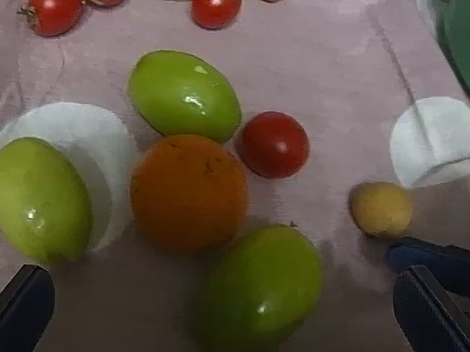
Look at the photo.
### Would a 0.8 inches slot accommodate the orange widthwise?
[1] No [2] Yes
[1] No

